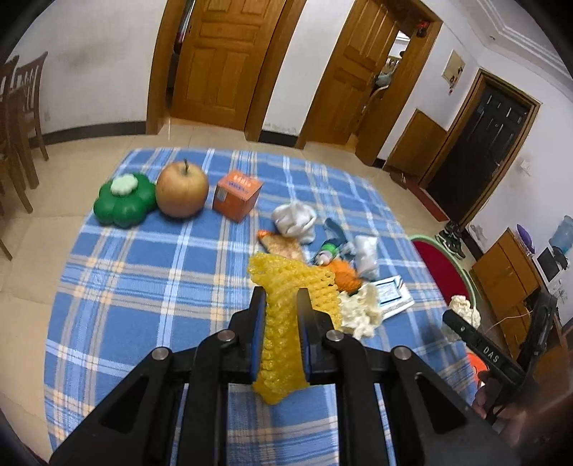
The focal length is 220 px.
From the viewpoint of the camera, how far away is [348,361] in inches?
2.46

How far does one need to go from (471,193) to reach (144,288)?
9.929ft

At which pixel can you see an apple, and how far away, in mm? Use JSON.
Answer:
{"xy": [183, 195], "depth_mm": 224}

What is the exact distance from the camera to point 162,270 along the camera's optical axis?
7.95 inches

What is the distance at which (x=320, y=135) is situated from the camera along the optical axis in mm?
2211

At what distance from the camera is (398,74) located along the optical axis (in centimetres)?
161.3

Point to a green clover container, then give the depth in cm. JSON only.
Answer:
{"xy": [124, 203], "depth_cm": 21.0}

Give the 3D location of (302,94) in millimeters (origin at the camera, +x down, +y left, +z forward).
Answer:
(-1180, -154, 1540)

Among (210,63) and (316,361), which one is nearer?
(316,361)

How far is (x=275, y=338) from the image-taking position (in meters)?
0.113

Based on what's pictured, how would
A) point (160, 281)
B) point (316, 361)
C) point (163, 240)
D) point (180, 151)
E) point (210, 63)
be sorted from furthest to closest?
1. point (210, 63)
2. point (180, 151)
3. point (163, 240)
4. point (160, 281)
5. point (316, 361)

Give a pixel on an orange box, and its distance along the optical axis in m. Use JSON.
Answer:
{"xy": [236, 195], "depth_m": 0.255}

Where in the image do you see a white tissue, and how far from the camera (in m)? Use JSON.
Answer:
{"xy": [295, 220], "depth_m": 0.241}

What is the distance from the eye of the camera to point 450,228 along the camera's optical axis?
1.874 m

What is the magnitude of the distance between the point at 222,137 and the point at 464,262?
2.544 meters

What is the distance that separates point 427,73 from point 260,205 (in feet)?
8.264

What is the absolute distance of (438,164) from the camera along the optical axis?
2326mm

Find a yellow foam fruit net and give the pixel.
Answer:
(290,283)

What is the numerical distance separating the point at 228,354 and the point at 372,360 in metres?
0.053

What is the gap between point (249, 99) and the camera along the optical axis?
1659 mm

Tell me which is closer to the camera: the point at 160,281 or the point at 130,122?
the point at 160,281

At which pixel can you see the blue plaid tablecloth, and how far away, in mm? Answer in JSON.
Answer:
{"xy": [161, 287], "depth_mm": 189}

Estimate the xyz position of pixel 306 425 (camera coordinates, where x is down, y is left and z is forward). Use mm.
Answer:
(164, -20, 138)
